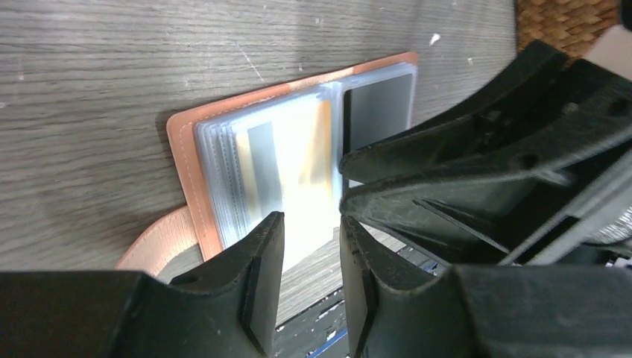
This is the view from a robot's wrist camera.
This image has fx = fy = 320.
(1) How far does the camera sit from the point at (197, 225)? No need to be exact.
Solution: 6 inches
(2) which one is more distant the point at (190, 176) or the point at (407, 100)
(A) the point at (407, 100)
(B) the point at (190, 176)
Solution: A
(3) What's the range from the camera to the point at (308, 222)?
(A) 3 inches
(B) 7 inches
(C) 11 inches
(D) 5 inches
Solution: B
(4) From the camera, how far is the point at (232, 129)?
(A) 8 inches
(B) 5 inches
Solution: B
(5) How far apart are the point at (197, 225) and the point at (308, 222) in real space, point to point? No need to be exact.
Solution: 3 inches
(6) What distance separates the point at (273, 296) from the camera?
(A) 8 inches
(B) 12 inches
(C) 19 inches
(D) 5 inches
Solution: D
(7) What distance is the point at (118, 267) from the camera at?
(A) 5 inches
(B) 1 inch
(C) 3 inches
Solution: A
